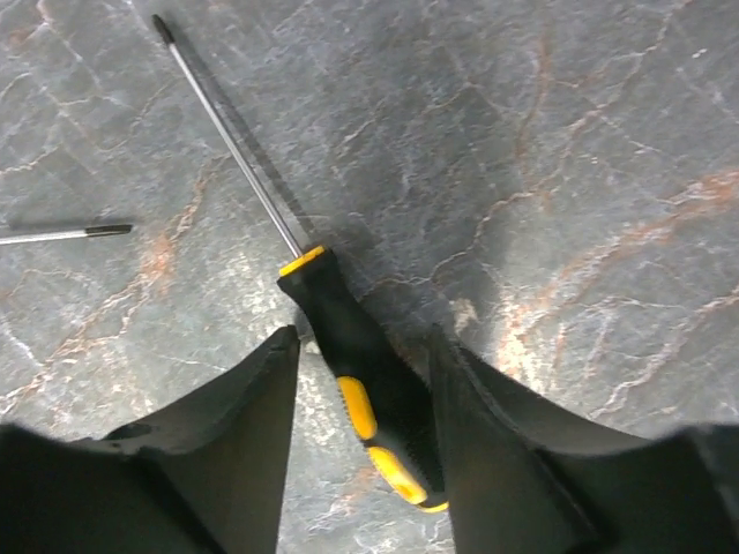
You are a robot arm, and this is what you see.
Judging by eye, the surface at (218, 42) is 135 mm from the camera.
The vector from the surface at (710, 458) to the surface at (31, 293) has a length of 187 mm.
The camera is separated from the surface at (31, 293) by 163 mm.
From the lens, the surface at (20, 293) is about 163 mm away.
As for the surface at (710, 458) and the surface at (335, 195), the farther away is the surface at (335, 195).
Measured in 3D, the distance from the surface at (218, 42) to the surface at (657, 371) is 158 mm.
The surface at (21, 163) sits 150 mm from the camera.
The distance from the surface at (21, 163) to the surface at (20, 293) is 43 mm.
